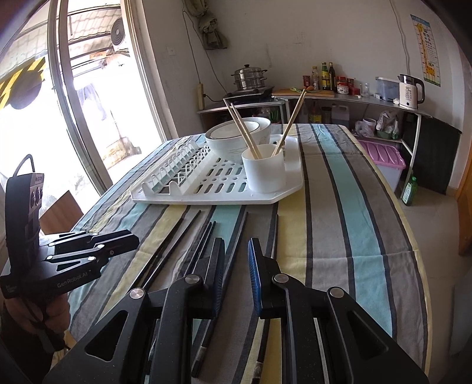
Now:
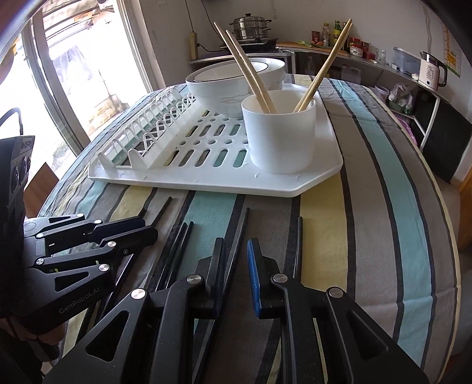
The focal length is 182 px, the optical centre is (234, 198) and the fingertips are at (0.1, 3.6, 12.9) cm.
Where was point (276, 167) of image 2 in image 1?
[262, 189]
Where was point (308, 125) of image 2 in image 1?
[280, 164]
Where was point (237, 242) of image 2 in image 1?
[238, 237]
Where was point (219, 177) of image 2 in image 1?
[230, 197]
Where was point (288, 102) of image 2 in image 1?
[269, 151]
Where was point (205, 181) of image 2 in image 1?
[222, 199]
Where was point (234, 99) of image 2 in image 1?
[238, 150]
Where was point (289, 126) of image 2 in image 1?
[268, 166]
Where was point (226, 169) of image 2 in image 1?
[234, 193]
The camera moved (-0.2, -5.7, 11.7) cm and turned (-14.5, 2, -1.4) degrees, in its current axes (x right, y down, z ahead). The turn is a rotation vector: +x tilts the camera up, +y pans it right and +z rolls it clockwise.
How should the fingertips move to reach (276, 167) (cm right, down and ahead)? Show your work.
Match in image 1: (262, 189)
Lens distortion: small
Corrected for the turn = (262, 189) rotated by (14.5, -2, 1.4) degrees = (257, 142)
Parallax in y = 142 − 167 = -25 px
Pixels from centre = 142 − 198 = -56 px
Depth = (focal length × move down − pixels from centre × move ahead) ÷ parallax = (182 × (-5.7) − (-56) × 11.7) ÷ (-25) = (-1037.4 − (-655.2)) ÷ (-25) = -382.2 ÷ (-25) = 15.3 cm
Right of the camera ≈ 3.7 cm
Down from the camera ≈ -2.7 cm
Offset = (right, down, depth) − fingertips = (3.7, -2.7, 15.3) − (0.1, 3.6, 12.9) = (3.6, -6.3, 2.4) cm
If I closed now, would that point be between the fingertips? no
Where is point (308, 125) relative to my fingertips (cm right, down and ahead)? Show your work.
Match in image 1: (280, 164)
Lens distortion: too large to triangulate
Estimated depth ≈ 13.1 cm
Right of the camera ≈ 6.0 cm
Down from the camera ≈ -5.9 cm
Offset = (right, down, depth) − fingertips = (6.0, -5.9, 13.1) − (0.1, 3.6, 12.9) = (5.9, -9.5, 0.2) cm
If I closed now, would that point be between the fingertips? no
